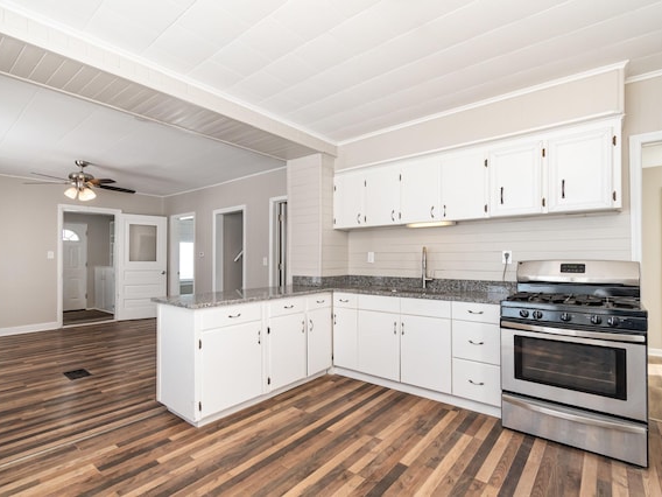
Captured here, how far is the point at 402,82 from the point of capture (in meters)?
2.91

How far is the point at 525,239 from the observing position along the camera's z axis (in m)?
3.27

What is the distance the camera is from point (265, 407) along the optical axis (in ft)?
9.95

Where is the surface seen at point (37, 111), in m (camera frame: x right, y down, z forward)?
(-2.71, -1.27, 3.34)

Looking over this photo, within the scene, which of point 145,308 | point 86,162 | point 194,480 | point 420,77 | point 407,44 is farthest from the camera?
point 145,308

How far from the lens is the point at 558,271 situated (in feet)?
9.69

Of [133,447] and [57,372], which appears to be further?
[57,372]

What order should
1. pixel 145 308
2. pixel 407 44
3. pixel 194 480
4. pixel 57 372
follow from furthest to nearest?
pixel 145 308 → pixel 57 372 → pixel 407 44 → pixel 194 480

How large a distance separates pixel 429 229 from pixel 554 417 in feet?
6.52

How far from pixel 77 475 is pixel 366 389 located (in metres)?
2.26

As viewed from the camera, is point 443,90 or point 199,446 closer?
point 199,446

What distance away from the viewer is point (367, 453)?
92.1 inches

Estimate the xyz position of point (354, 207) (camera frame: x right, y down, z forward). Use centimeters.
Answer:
(27, -47, 412)

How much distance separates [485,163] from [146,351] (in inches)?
183

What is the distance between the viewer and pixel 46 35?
2058 millimetres

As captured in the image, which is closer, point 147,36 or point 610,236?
point 147,36

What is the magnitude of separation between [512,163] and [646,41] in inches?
42.2

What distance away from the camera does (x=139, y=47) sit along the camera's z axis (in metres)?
2.36

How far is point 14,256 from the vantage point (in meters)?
5.94

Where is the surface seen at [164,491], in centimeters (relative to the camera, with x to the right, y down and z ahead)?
(-89, 130, 195)

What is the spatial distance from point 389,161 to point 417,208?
61cm

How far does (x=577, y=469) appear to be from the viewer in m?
2.17

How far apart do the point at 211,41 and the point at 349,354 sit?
9.60ft
